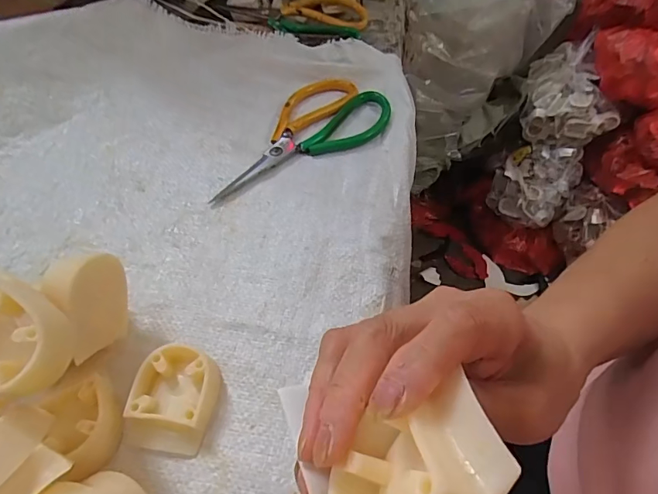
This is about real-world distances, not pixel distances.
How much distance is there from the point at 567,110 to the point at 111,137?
0.936m

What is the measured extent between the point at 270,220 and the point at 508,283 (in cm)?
94.8

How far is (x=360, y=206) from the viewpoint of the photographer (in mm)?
381

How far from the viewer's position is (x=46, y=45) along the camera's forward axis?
1.552ft

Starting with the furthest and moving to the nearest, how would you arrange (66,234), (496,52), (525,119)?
(525,119) > (496,52) > (66,234)

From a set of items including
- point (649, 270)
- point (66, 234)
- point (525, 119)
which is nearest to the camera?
point (649, 270)

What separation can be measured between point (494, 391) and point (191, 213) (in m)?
0.293

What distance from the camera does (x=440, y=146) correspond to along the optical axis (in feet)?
3.417

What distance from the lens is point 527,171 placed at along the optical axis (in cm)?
106.4

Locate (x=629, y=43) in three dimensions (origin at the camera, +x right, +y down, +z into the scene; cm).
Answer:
(63.1, -42.6, 94.6)

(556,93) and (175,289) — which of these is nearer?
(175,289)

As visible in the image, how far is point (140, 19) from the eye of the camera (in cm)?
50.3

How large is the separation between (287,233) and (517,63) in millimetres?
946

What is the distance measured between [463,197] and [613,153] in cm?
36.1

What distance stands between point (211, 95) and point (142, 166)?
0.110m

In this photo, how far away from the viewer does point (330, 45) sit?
1.638ft

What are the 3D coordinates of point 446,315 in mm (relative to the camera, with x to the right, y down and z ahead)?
(39, 23, 149)

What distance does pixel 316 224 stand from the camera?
1.219 ft

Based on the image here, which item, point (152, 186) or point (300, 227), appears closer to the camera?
point (300, 227)

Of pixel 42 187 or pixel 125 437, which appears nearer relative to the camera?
pixel 125 437

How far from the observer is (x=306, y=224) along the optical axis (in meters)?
0.372

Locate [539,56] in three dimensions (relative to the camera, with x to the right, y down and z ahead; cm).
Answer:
(51.3, -46.3, 110.2)

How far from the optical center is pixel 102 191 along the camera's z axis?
41.0cm
